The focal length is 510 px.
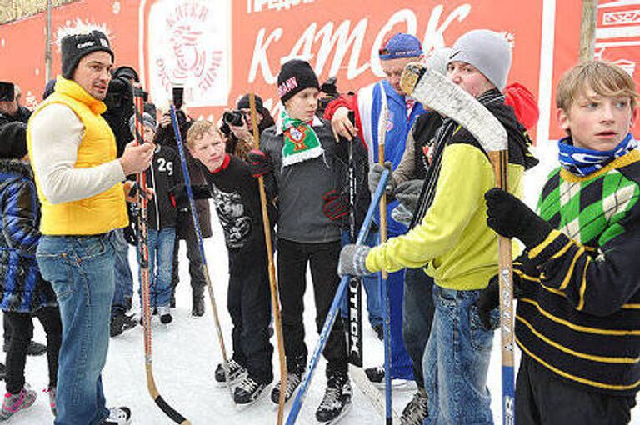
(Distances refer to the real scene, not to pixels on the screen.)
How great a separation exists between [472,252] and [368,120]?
4.03 ft

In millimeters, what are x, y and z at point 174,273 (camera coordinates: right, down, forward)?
(-1289, 543, 4504)

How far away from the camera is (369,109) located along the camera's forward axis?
9.05 feet

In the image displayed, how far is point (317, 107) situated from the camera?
301cm

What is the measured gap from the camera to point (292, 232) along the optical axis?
2.73m

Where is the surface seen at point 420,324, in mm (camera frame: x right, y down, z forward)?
(491, 548, 2484)

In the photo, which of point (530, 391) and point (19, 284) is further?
point (19, 284)

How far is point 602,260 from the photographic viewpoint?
1.23m

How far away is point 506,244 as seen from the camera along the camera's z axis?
1467mm

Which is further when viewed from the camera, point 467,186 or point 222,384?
point 222,384

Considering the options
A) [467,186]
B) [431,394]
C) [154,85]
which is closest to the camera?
[467,186]

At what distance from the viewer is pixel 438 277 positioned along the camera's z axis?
1821 millimetres

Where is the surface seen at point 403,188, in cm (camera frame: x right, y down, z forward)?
(38, -11, 232)

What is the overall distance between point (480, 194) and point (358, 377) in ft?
6.04

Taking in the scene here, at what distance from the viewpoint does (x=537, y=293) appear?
1478 mm

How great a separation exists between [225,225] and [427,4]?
4251mm

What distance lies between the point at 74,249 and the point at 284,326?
120cm

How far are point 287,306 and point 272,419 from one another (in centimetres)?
60

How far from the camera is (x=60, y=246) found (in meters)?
2.16

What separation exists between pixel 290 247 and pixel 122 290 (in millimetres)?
2036

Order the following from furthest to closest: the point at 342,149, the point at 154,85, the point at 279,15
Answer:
the point at 154,85, the point at 279,15, the point at 342,149

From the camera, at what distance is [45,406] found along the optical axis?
9.54 ft

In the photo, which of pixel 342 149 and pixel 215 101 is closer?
pixel 342 149
